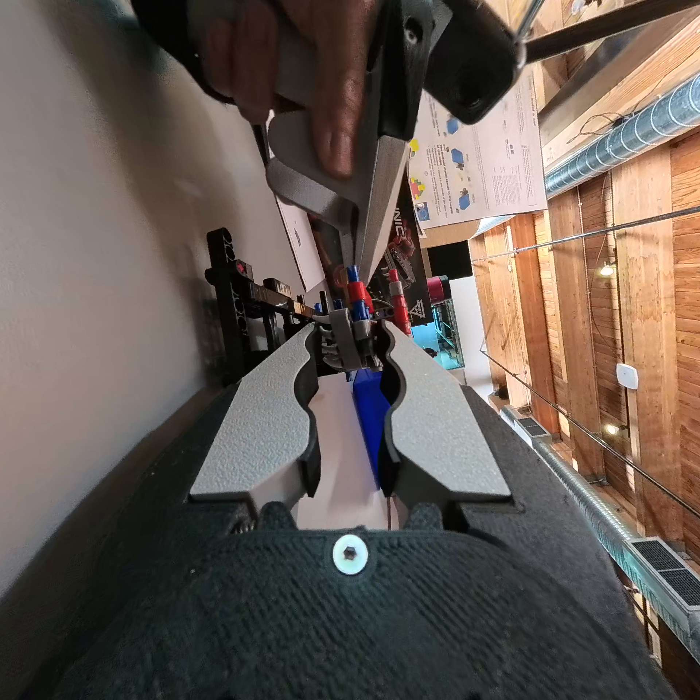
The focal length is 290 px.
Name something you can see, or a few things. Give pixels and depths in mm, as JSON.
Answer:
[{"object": "blue pin", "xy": [353, 273], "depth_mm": 135}]

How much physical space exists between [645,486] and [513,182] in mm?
4457

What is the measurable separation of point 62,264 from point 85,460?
5.1 cm

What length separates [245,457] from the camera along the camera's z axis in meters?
0.07

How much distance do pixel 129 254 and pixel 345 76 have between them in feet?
0.35

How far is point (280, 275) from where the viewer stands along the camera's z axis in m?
0.24

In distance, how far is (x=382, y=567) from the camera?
0.05m

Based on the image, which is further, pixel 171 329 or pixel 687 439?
pixel 687 439

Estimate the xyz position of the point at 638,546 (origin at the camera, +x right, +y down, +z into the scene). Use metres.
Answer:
(2.876, 1.959, 2.931)

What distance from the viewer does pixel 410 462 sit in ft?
0.23

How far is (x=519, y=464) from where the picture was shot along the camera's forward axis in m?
0.07

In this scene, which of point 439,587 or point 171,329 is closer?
point 439,587

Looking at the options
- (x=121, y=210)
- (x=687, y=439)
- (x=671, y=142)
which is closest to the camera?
(x=121, y=210)

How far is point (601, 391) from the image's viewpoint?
4.22 metres

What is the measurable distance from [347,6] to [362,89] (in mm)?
26

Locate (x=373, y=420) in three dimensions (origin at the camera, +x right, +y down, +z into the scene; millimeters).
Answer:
(36, 106, 443)

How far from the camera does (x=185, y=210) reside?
13.5 cm

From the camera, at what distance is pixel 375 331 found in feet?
0.44
